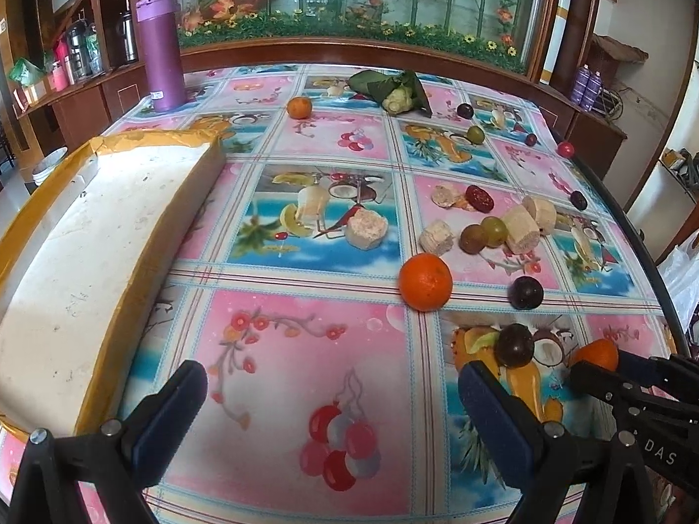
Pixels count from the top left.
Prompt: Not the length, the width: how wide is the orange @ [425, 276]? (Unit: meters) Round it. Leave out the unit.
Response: 0.03

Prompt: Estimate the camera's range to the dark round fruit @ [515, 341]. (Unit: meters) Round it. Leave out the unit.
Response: 0.15

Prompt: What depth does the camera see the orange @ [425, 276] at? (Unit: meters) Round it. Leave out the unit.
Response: 0.17

